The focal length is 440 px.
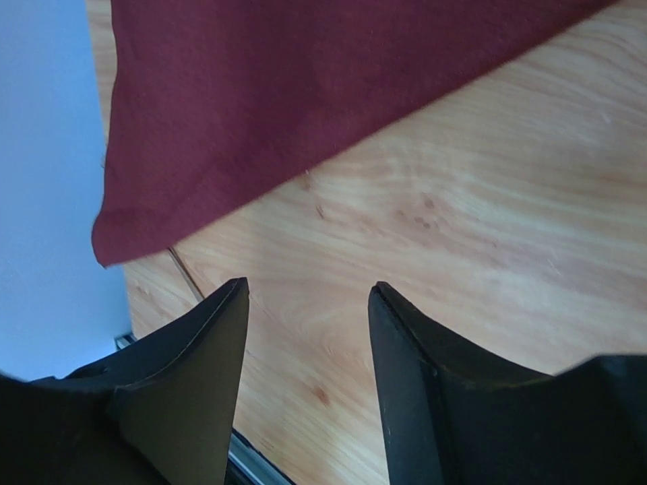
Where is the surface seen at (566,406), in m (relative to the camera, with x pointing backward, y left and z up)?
(-0.042, -0.023, -0.016)

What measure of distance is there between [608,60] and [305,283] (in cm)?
20.7

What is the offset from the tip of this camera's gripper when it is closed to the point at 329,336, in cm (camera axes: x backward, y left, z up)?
(-14.9, -1.0, -4.8)

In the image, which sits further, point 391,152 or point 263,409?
point 263,409

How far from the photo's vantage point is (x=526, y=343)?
204 millimetres

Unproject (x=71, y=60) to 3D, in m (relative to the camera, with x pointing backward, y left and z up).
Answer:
(-0.476, 0.284, 0.206)

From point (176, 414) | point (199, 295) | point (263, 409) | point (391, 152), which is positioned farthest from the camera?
point (199, 295)

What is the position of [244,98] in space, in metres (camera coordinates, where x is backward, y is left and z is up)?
(-0.297, 0.055, 0.099)

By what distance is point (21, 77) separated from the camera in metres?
0.455

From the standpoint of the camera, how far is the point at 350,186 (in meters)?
0.253

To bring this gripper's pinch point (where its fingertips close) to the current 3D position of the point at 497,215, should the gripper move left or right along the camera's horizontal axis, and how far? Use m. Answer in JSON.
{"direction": "right", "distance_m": 0.084}

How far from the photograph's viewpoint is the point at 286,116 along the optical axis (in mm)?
274

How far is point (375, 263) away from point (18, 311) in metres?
0.457

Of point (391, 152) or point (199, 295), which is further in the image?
point (199, 295)

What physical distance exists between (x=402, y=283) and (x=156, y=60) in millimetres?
283

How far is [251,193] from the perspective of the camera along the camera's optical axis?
31.8 centimetres

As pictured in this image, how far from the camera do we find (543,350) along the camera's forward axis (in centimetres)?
20.0

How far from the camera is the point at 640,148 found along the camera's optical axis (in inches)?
6.20

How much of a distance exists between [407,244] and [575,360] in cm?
9.3

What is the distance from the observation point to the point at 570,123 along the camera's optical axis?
0.171 m

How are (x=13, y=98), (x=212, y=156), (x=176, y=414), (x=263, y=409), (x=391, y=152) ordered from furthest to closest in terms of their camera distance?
(x=13, y=98)
(x=263, y=409)
(x=212, y=156)
(x=391, y=152)
(x=176, y=414)

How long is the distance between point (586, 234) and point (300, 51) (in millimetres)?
178

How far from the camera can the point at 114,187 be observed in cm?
46.9

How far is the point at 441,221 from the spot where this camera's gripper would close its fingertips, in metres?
0.098

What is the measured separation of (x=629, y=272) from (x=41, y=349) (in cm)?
59.0

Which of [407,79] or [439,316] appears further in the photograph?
[439,316]

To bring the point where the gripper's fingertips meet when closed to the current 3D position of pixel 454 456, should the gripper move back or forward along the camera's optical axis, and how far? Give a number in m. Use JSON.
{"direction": "back", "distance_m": 0.085}
